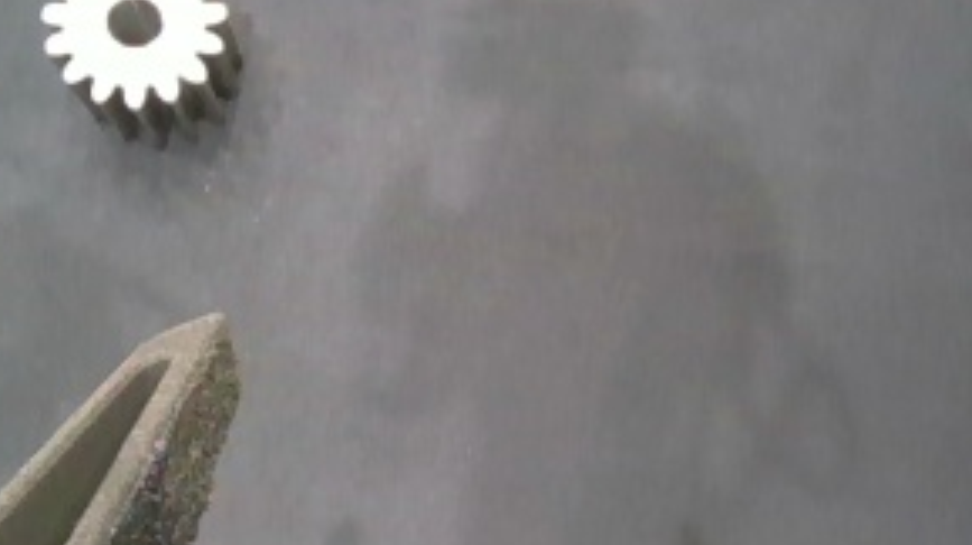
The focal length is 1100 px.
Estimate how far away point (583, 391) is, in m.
0.337
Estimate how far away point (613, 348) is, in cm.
34.0
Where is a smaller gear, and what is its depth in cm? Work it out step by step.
Location: (142, 42)
Edge pixels: (64, 74), (220, 1)
Size in the image = sqrt((220 - 64)^2 + (74 - 1)^2) = 172 px
Actual size ≈ 4.7 cm
Distance = focal length * actual size / size in the image = 1100 * 4.7 / 172 = 30.1 cm
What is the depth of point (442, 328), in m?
0.335
